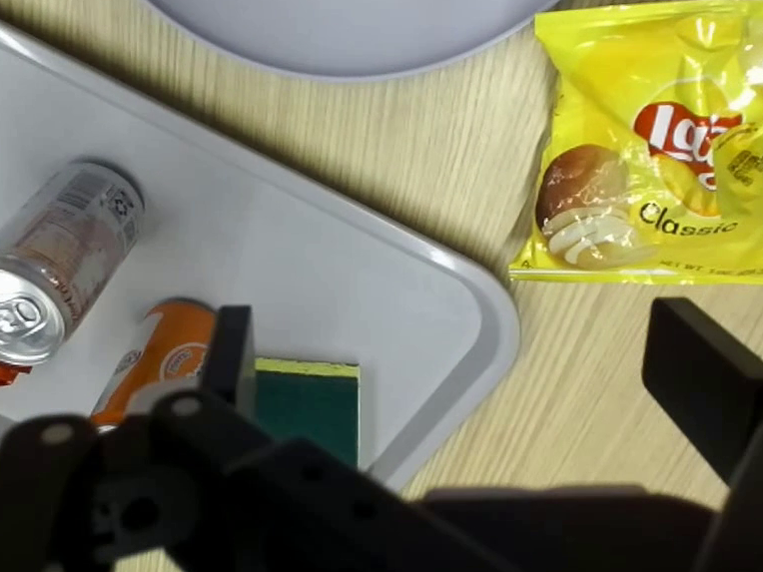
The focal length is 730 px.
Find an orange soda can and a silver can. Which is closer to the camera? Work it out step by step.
Orange soda can: pixel (167, 352), depth ≈ 39.9 cm
Silver can: pixel (24, 289), depth ≈ 31.4 cm
Compare the depths: 31.4 < 39.9
Answer: silver can
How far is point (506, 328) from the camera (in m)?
0.40
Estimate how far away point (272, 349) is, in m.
0.45
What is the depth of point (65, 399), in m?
0.49
